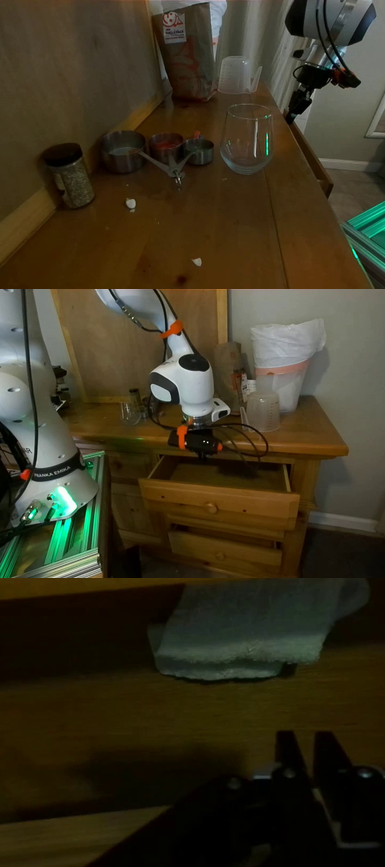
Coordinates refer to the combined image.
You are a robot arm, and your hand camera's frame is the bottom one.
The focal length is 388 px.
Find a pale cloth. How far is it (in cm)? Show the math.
Position in the image: (249, 625)
Endpoints: (149, 639), (337, 620)
Apparent size = √((337 - 149)² + (639 - 620)²) = 189 px
True size ≈ 15.1 cm
Distance from the camera = focal length × true size / apparent size = 388 × 15.1 / 189 = 31.0 cm
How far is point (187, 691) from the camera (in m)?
0.37
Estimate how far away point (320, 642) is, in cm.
30.9
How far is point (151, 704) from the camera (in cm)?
37.7
